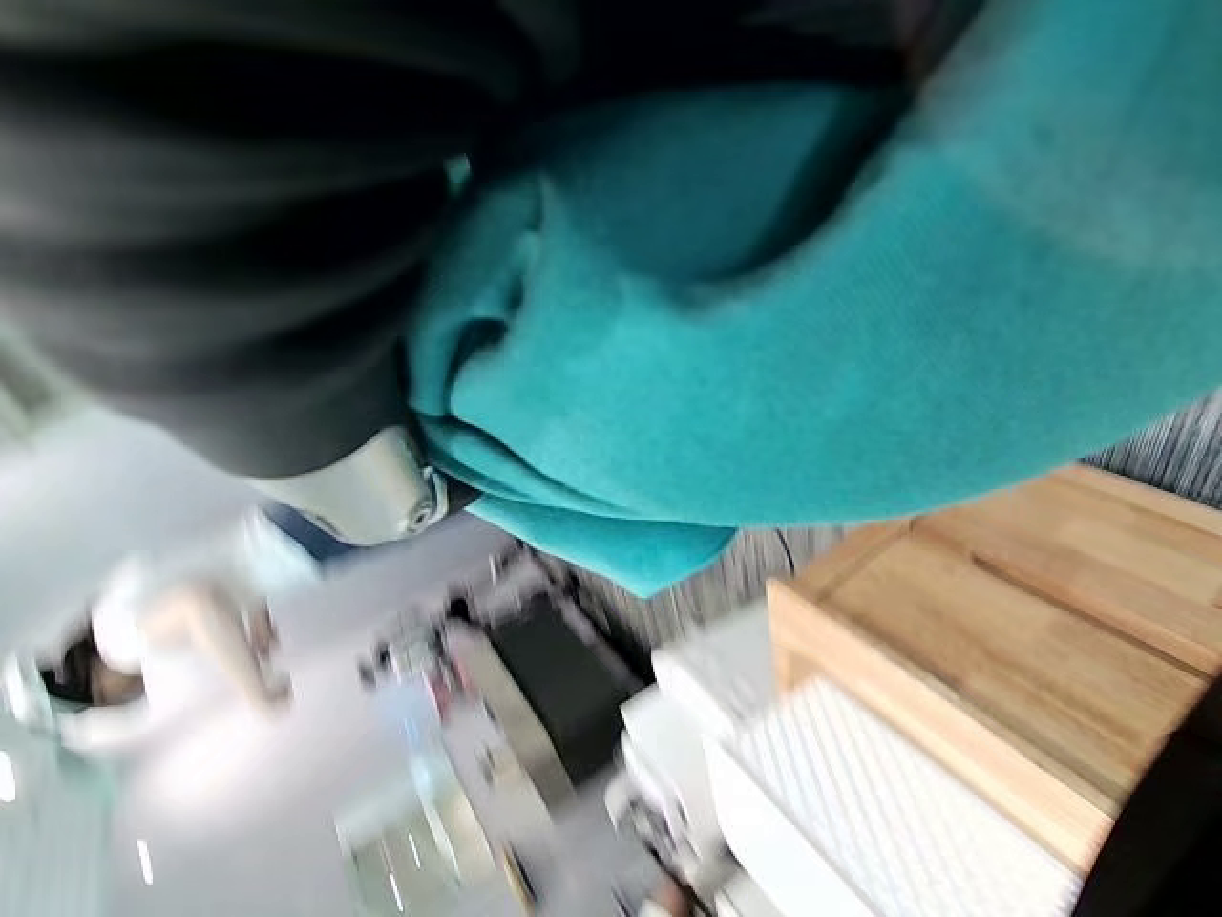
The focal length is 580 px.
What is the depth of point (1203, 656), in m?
0.484
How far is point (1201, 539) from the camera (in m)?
0.572
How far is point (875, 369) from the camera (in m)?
0.072
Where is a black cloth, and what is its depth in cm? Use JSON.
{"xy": [226, 190], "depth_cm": 4.9}
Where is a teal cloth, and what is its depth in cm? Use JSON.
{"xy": [673, 348], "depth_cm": 7.5}
